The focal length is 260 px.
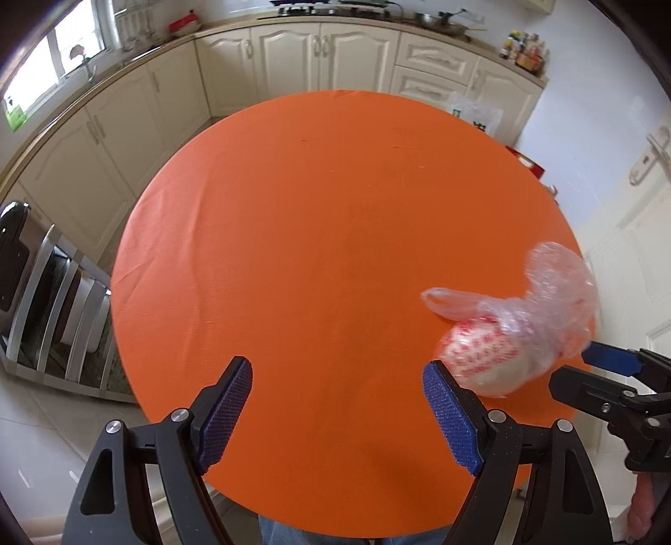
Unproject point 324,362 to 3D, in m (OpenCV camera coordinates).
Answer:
(-0.009, 0.051, 0.191)

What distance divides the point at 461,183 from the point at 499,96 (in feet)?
4.177

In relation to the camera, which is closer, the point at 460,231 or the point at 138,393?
the point at 138,393

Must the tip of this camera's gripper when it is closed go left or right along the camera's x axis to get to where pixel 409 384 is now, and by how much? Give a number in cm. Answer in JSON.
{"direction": "right", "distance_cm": 5.6}

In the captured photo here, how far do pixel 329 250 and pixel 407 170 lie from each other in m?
0.152

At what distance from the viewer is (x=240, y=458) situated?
15.5cm

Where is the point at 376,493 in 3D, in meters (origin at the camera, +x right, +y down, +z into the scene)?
(0.029, 0.147, 0.149)

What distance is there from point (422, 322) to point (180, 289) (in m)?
0.212

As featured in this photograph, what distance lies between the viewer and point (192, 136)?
1315 mm

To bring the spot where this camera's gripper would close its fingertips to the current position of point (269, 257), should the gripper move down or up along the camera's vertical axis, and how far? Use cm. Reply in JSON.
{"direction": "up", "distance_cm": 6.6}

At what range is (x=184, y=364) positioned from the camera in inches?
7.05

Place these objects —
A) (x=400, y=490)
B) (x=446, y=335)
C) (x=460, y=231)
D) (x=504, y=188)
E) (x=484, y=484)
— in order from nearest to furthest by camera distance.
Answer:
(x=484, y=484) < (x=400, y=490) < (x=446, y=335) < (x=460, y=231) < (x=504, y=188)

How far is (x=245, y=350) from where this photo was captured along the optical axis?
0.621ft

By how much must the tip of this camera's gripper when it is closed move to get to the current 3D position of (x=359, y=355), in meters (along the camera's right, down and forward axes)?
(0.017, 0.013, 0.065)

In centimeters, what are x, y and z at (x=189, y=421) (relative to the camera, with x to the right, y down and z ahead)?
(-4.7, 4.1, 6.7)

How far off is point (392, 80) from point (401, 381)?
4.821 feet

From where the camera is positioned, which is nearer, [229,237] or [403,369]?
[403,369]

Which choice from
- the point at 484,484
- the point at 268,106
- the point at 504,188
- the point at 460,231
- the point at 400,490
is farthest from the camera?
the point at 268,106

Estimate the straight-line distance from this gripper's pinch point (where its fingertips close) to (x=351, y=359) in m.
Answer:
0.066

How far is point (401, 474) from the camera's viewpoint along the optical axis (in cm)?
15.6

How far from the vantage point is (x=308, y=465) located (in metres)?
0.157

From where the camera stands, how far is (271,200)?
251mm

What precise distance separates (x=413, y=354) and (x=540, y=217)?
28.1cm

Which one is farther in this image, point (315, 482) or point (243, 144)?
point (243, 144)

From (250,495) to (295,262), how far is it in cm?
19.5

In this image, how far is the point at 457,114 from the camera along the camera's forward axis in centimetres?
102.8

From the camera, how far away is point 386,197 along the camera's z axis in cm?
26.2
